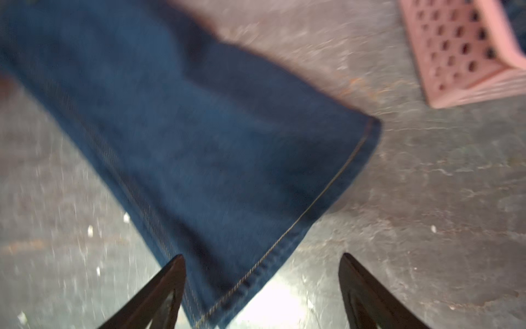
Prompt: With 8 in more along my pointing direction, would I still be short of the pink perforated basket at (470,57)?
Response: No

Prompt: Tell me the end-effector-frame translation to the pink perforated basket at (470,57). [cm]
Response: In the gripper frame, the offset from the fingertips to the pink perforated basket at (470,57) is 17.0 cm right, 8.9 cm up and 10.2 cm forward.

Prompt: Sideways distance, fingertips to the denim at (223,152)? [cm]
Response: 3.7 cm left to line up with the denim at (223,152).

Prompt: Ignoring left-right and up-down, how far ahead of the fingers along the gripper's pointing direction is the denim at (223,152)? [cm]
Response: About 12.4 cm along the axis.

